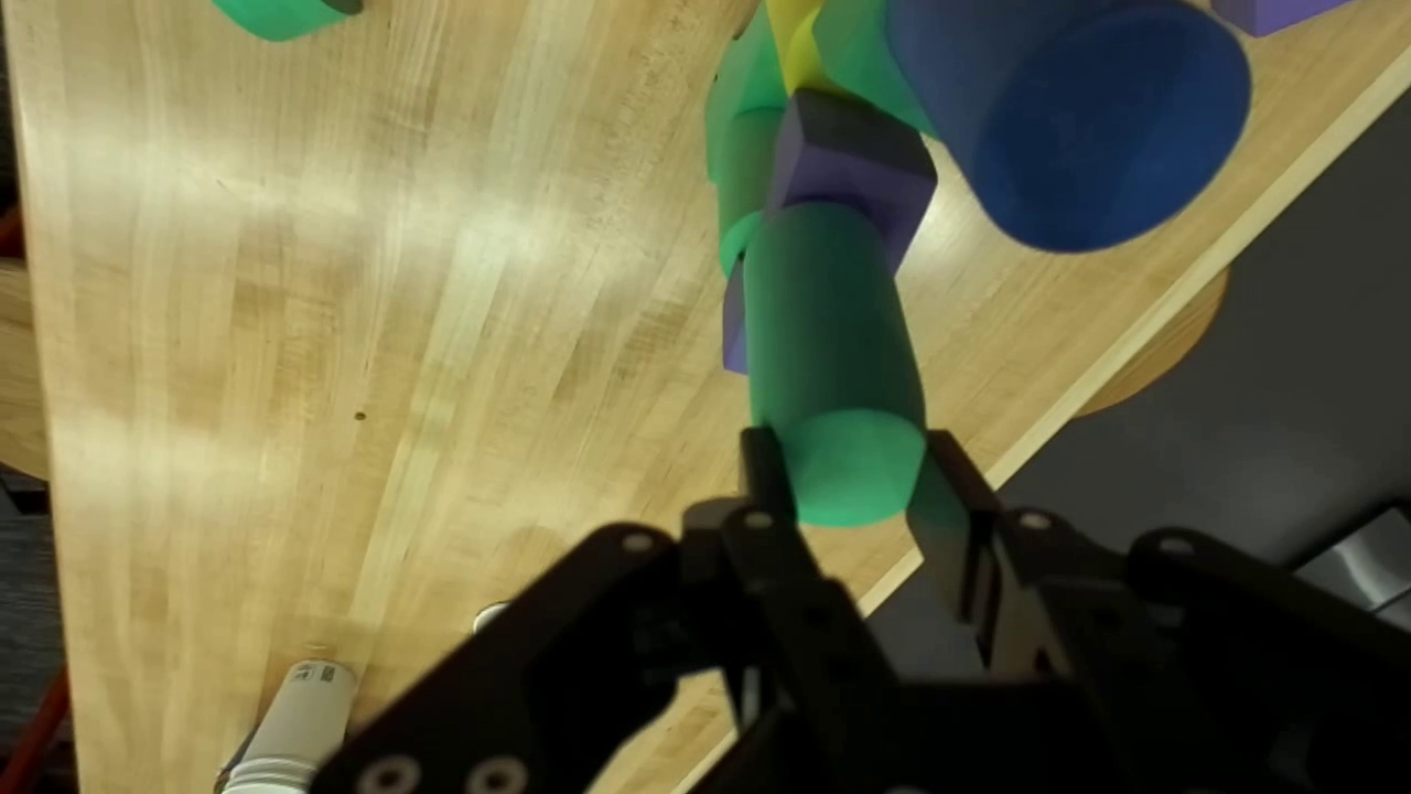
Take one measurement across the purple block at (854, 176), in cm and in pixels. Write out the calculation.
True size ≈ 4.3 cm
Endpoints: (777, 142), (927, 209)
Size in pixels = √((927 - 777)² + (209 - 142)²) = 164 px
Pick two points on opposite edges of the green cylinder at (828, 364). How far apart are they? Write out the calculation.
True size ≈ 3.4 cm
Endpoints: (749, 380), (912, 348)
Size in pixels = √((912 - 749)² + (380 - 348)²) = 166 px
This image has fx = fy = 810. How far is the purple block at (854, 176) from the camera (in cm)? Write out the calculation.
Depth = focal length × true size / size in pixels = 810 × 4.3 / 164 = 21.2 cm
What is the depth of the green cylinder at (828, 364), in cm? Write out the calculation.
Depth = focal length × true size / size in pixels = 810 × 3.4 / 166 = 16.6 cm
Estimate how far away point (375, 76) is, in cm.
37.6
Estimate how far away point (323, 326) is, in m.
0.47
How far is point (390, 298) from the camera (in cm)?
45.7
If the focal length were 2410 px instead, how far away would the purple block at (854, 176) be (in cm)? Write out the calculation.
Depth = focal length × true size / size in pixels = 2410 × 4.3 / 164 = 63.2 cm
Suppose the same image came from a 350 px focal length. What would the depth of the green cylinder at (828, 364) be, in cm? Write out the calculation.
Depth = focal length × true size / size in pixels = 350 × 3.4 / 166 = 7.2 cm
